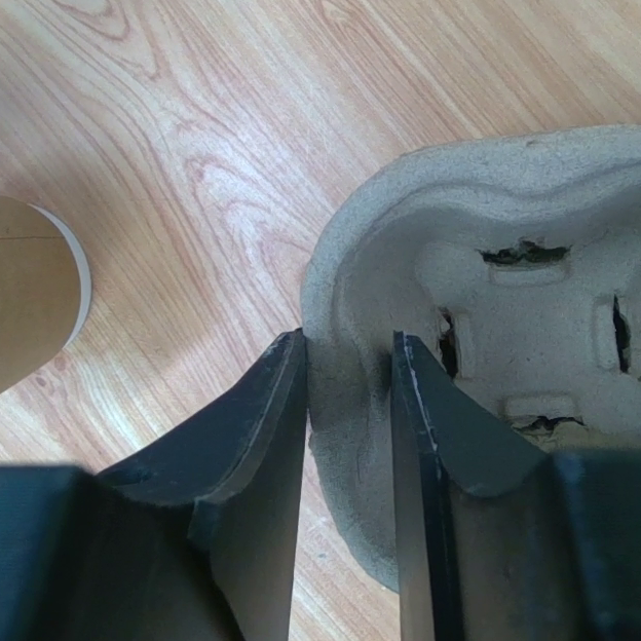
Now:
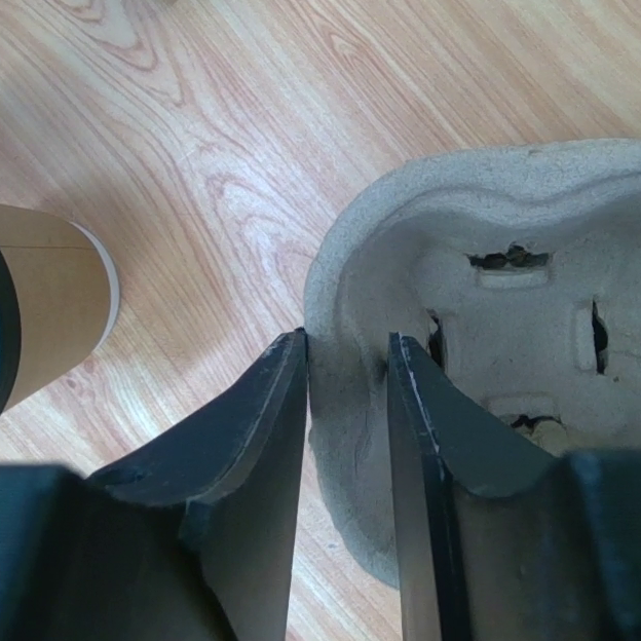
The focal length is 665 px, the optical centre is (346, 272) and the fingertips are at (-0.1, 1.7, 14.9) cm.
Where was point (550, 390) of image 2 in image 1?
[570, 390]
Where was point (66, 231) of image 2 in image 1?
[28, 219]
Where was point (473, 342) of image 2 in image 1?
[488, 340]
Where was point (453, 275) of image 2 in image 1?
[466, 272]
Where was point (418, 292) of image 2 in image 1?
[429, 289]
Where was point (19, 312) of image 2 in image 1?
out of view
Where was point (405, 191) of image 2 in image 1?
[398, 189]
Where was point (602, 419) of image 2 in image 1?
[627, 420]
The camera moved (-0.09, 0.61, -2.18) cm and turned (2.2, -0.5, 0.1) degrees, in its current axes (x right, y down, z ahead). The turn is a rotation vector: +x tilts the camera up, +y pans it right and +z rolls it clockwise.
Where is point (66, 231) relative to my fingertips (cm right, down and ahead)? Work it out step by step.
Match in image 1: (28, 219)
Lens distortion: small
Without the rotation = (28, 219) rotated by (-2.2, 0.5, -0.1) degrees = (36, 245)
Parallax in x = 36 − 66 = -30 px
Pixels from centre = 36 − 346 = -310 px
Depth = (focal length × move right − pixels from centre × move ahead) ÷ parallax = (665 × (-0.09) − (-310) × (-2.18)) ÷ (-30) = (-59.85 − 675.8) ÷ (-30) = -735.65 ÷ (-30) = 24.5 cm
Right of the camera = (x − centre x) × depth ÷ focal length = (66 − 346) × 24.5 ÷ 665 = -10.3 cm
Down from the camera = (y − centre y) × depth ÷ focal length = (231 − 272) × 24.5 ÷ 665 = -1.5 cm
Offset = (right, down, depth) − fingertips = (-10.3, -1.5, 24.5) − (-0.1, 1.7, 14.9) = (-10.2, -3.2, 9.6) cm
Between the fingers? no
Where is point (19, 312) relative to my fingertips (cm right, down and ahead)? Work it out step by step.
Match in image 1: out of view, so can't triangulate
Estimated depth ≈ 18.6 cm
Right of the camera = (x − centre x) × depth ÷ focal length = (19 − 346) × 18.6 ÷ 665 = -9.1 cm
Down from the camera = (y − centre y) × depth ÷ focal length = (312 − 272) × 18.6 ÷ 665 = 1.1 cm
Offset = (right, down, depth) − fingertips = (-9.1, 1.1, 18.6) − (-0.1, 1.7, 14.9) = (-9.0, -0.6, 3.7) cm
Between the fingers? no
